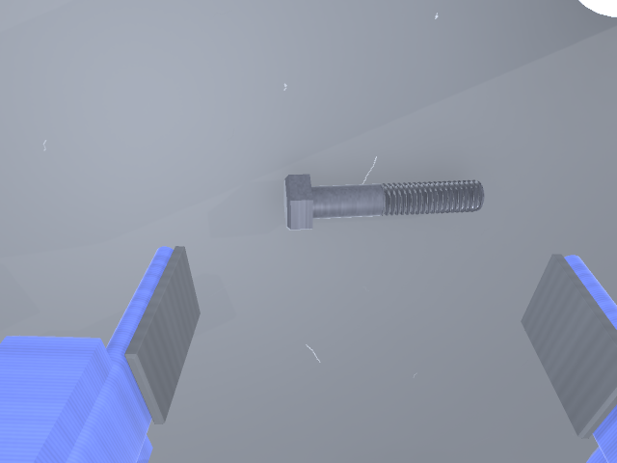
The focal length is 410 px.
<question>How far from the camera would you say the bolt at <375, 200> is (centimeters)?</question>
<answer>11.7 cm.</answer>
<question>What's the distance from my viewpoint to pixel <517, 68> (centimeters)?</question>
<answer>11.6 cm.</answer>
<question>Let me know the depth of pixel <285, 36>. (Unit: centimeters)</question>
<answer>10.5 cm.</answer>
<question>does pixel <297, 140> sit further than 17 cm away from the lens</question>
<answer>No.</answer>
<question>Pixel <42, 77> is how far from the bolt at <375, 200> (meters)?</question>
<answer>0.093 m.</answer>
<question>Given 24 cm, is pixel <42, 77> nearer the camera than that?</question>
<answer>Yes.</answer>
